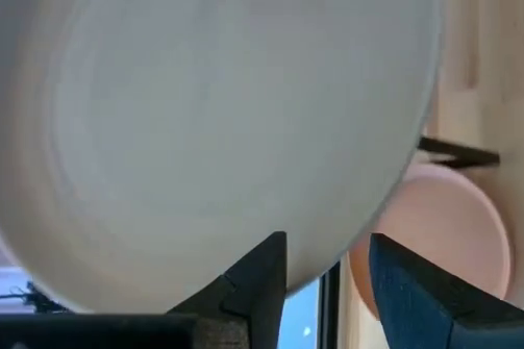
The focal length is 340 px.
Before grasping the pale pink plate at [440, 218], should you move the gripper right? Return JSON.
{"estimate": true}
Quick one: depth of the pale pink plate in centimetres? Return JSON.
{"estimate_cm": 35.6}
